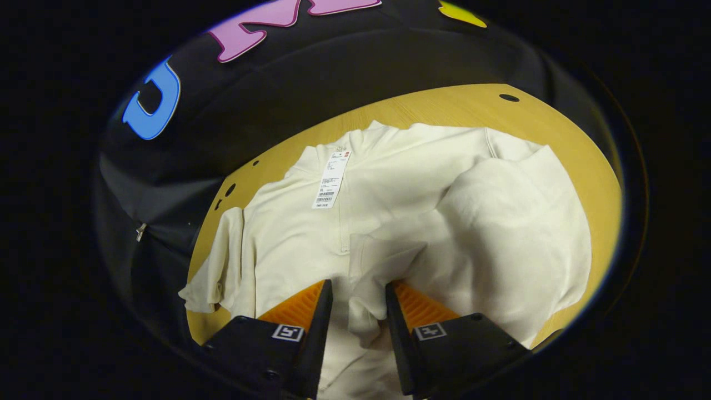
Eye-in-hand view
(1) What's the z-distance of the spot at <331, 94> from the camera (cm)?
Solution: 35.7 centimetres.
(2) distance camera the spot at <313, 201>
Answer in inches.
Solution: About 9.7 inches.
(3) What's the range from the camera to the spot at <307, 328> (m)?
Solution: 0.070 metres from the camera.
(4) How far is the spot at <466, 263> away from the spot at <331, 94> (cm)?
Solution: Best guess: 45.6 centimetres.
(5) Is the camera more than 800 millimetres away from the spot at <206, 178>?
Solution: no
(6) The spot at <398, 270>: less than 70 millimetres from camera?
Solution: no
